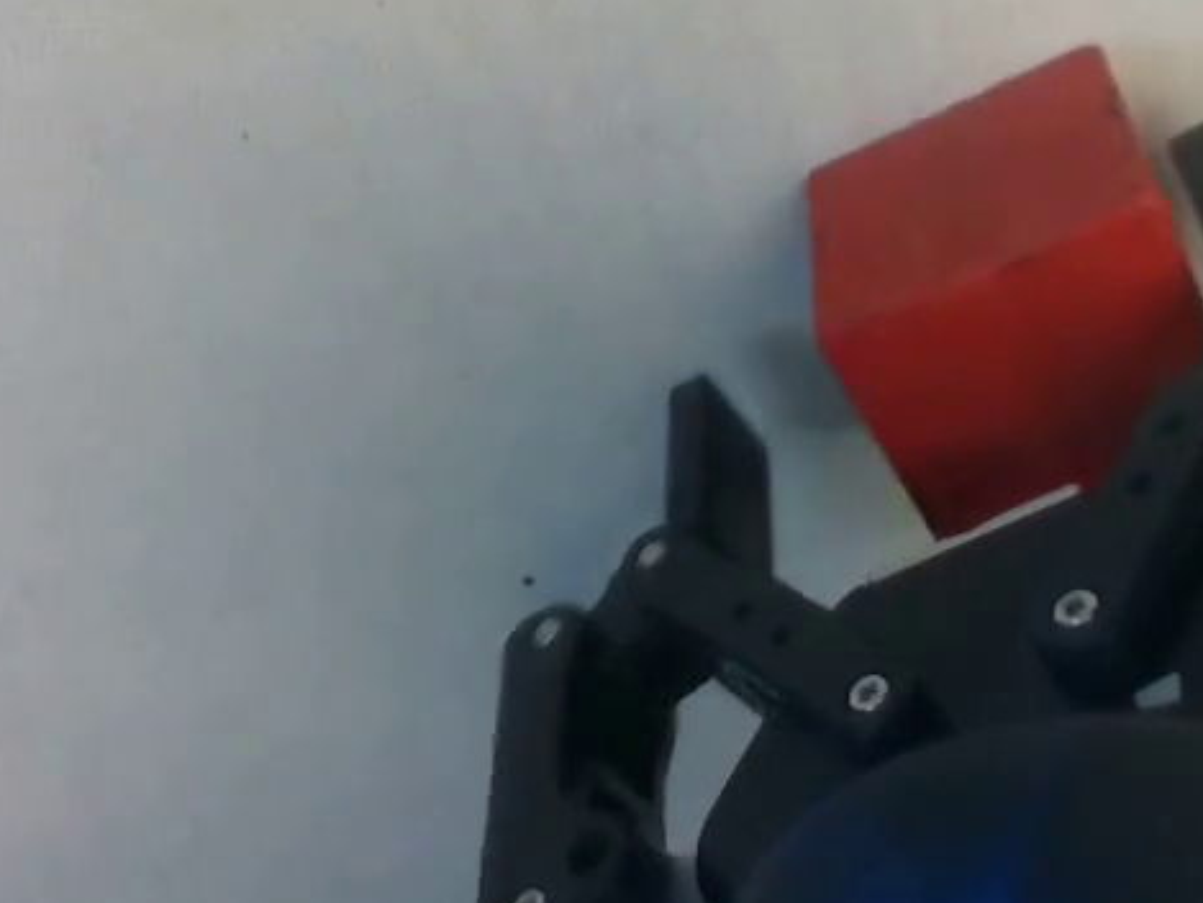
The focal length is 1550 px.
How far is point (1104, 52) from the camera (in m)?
0.233
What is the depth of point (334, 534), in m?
0.299
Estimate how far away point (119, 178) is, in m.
0.254
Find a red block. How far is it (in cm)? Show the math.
Position in the image: (1004, 283)
Edge pixels: (838, 375), (1177, 227)
Apparent size = sqrt((1177 - 838)^2 + (375 - 227)^2) = 370 px
Physical size: about 4.6 cm
Distance = focal length * physical size / apparent size = 1550 * 4.6 / 370 = 19.3 cm
